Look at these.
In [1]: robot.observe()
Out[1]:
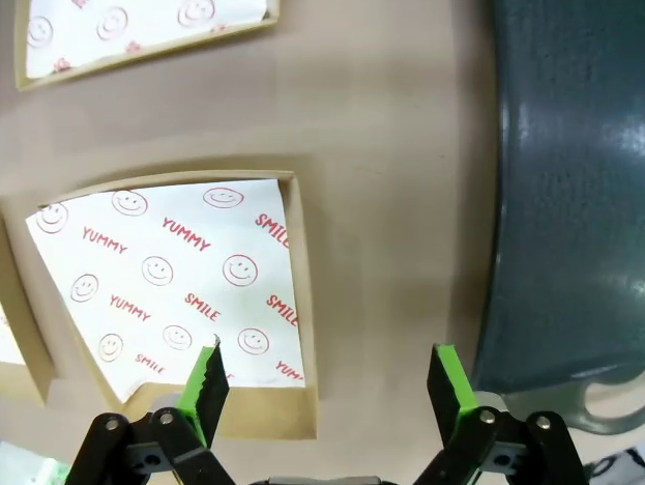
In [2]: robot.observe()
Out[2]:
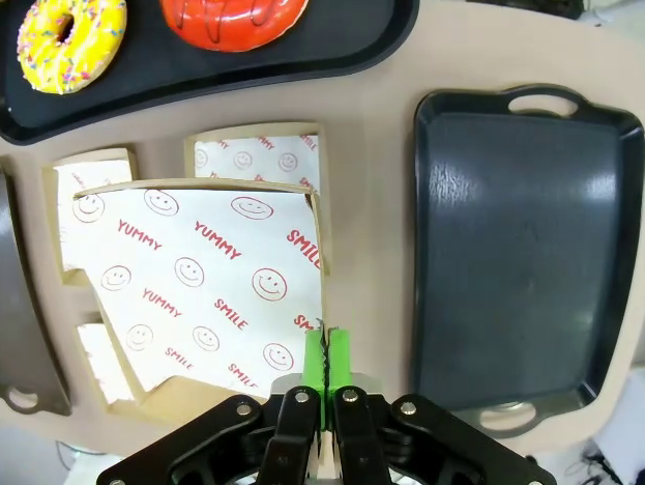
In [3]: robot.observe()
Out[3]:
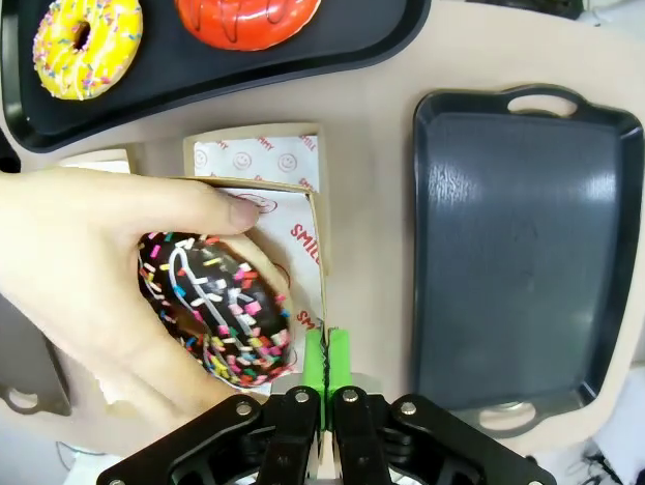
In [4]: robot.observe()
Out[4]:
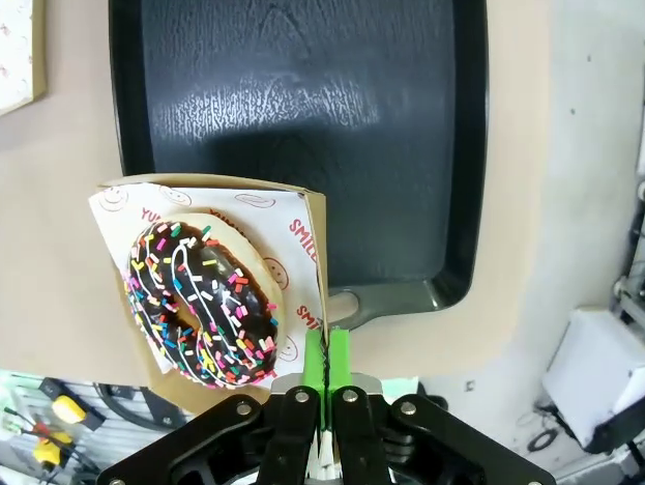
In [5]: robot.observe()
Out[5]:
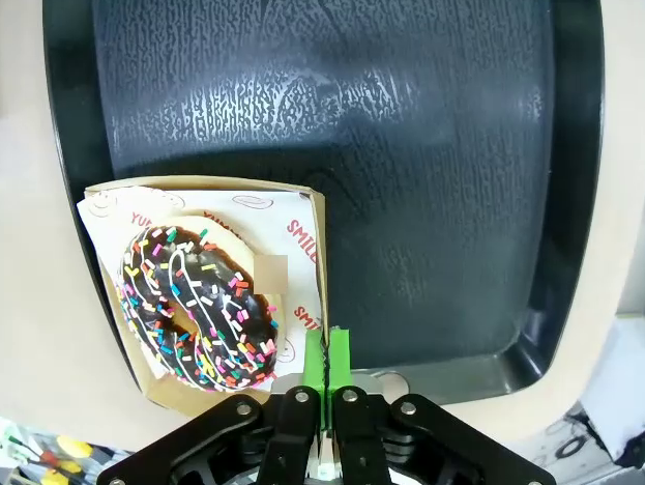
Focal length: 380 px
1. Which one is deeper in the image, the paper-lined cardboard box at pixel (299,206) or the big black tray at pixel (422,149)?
the big black tray
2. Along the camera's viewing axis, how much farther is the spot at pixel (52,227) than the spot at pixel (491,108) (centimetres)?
3.4 centimetres
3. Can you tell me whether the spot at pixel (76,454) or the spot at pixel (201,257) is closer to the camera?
the spot at pixel (201,257)
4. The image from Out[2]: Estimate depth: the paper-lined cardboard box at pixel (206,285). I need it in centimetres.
16.0 centimetres
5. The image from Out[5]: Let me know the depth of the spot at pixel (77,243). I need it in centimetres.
21.4 centimetres
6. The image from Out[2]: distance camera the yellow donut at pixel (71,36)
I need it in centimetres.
27.9 centimetres
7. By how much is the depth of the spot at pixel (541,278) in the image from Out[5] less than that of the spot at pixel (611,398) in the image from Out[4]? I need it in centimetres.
93.6 centimetres
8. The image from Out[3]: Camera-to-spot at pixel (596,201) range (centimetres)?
34.7 centimetres
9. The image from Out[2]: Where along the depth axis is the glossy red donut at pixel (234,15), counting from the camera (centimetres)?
26.3 centimetres
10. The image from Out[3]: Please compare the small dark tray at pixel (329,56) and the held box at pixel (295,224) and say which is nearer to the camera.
the held box
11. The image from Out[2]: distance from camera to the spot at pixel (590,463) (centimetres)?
162.0 centimetres
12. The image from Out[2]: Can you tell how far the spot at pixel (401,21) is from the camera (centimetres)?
30.6 centimetres
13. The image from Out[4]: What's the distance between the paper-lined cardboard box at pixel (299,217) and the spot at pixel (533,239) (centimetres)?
29.9 centimetres
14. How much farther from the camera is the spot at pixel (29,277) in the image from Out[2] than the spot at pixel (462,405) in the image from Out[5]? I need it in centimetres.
12.5 centimetres
